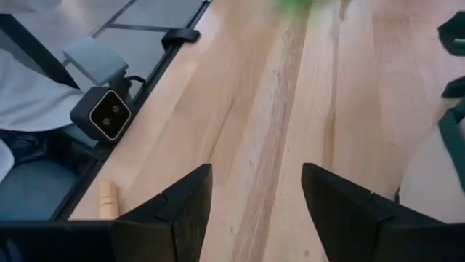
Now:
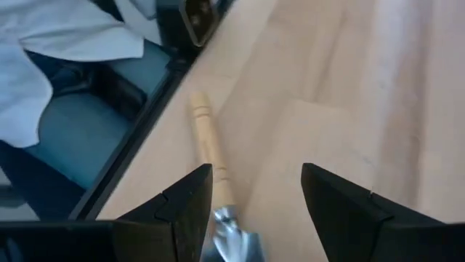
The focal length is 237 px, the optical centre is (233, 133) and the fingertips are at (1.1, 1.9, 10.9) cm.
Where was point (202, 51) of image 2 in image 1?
[119, 140]
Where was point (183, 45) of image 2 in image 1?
[101, 139]
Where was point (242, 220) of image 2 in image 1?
out of view
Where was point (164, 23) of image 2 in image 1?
[81, 127]
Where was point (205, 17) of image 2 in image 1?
[118, 116]
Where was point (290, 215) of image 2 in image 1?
out of view
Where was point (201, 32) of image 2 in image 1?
[115, 128]
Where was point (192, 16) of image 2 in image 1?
[103, 119]
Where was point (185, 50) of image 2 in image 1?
[103, 142]
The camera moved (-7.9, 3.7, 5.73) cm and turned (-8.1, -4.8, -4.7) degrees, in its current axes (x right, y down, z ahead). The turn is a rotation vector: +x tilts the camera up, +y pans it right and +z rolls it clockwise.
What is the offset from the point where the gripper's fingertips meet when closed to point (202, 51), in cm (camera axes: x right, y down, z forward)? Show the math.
Match in image 1: (119, 140)
Lens distortion: small
Without the rotation = (119, 140) rotated by (8.1, 4.8, 4.7) degrees = (143, 98)
Disparity in x = 143 - 202 = -59 px
Pixels from centre = 143 - 233 = -90 px
Depth = (focal length * move right - pixels from centre * move ahead) / disparity = (237 * (-7.9) - (-90) * 5.73) / (-59) = (-1872.3 - (-515.7)) / (-59) = -1356.6 / (-59) = 23.0 cm
Right of the camera = (x - centre x) * depth / focal length = (202 - 233) * 23.0 / 237 = -3.0 cm
Down from the camera = (y - centre y) * depth / focal length = (51 - 133) * 23.0 / 237 = -8.0 cm
From the fingertips = (right, down, depth) - fingertips = (-3.0, -8.0, 23.0) - (1.1, 1.9, 10.9) = (-4.1, -9.9, 12.1) cm
Is that point where the fingertips would close? no
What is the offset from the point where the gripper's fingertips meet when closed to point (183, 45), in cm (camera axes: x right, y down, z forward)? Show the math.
Match in image 1: (101, 139)
Lens distortion: small
Without the rotation = (101, 139) rotated by (8.1, 4.8, 4.7) degrees = (126, 96)
Disparity in x = 126 - 183 = -57 px
Pixels from centre = 126 - 233 = -107 px
Depth = (focal length * move right - pixels from centre * move ahead) / disparity = (237 * (-7.9) - (-107) * 5.73) / (-57) = (-1872.3 - (-613.11)) / (-57) = -1259.19 / (-57) = 22.1 cm
Right of the camera = (x - centre x) * depth / focal length = (183 - 233) * 22.1 / 237 = -4.7 cm
Down from the camera = (y - centre y) * depth / focal length = (45 - 133) * 22.1 / 237 = -8.2 cm
From the fingertips = (right, down, depth) - fingertips = (-4.7, -8.2, 22.1) - (1.1, 1.9, 10.9) = (-5.8, -10.1, 11.2) cm
Is that point where the fingertips would close? no
